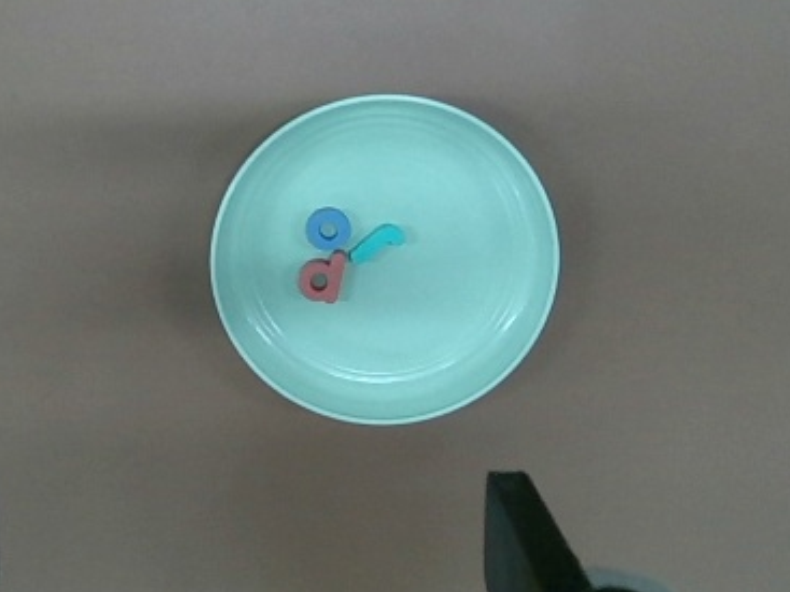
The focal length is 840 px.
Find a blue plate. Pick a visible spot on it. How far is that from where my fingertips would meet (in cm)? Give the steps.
Where the fingertips would meet: at (242, 490), depth: about 16.4 cm
Blue plate: at (433, 315), depth: about 50.1 cm
Forward = object depth - fingertip depth = 50.1 - 16.4 = 33.7 cm
Right of the fingertips: about 9.4 cm
Down from the fingertips: about 2.2 cm
Straight-line distance = sqrt(forward^2 + right^2 + down^2) = sqrt(33.7^2 + 9.4^2 + 2.2^2) = 35.1 cm
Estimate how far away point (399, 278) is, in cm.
49.7
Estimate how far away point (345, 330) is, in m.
0.51
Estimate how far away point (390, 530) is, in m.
0.54
